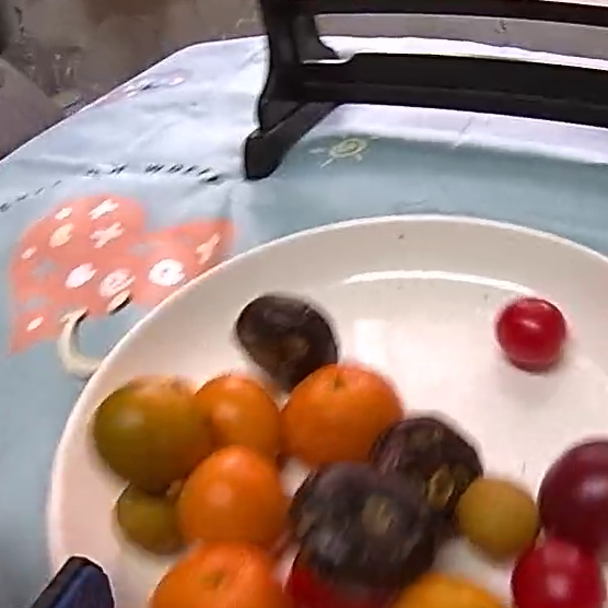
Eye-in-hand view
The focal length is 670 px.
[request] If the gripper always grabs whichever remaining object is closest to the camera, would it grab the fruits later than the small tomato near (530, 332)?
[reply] No.
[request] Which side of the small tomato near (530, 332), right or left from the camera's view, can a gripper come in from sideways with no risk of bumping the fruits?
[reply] Right.
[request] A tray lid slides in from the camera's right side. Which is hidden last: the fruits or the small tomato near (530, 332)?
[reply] The fruits.
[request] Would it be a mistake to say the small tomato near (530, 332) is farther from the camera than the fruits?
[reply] No.
